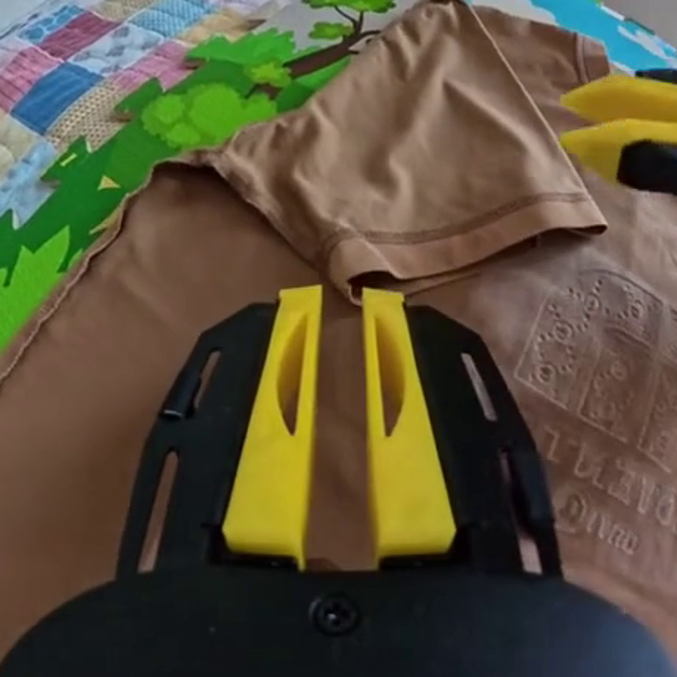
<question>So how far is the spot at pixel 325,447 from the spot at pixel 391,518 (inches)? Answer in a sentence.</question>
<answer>Measured point to point, the spot at pixel 325,447 and the spot at pixel 391,518 are 8.3 in apart.</answer>
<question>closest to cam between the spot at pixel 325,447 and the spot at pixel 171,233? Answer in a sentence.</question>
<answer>Depth-wise, of the spot at pixel 325,447 and the spot at pixel 171,233, the nearer is the spot at pixel 325,447.</answer>
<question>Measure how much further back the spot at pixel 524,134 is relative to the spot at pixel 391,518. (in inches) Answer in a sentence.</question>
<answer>Relative to the camera, the spot at pixel 524,134 is deeper than the spot at pixel 391,518 by 10.8 in.</answer>
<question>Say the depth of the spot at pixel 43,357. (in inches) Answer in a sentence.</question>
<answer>The camera sees the spot at pixel 43,357 at a depth of 11.3 in.</answer>
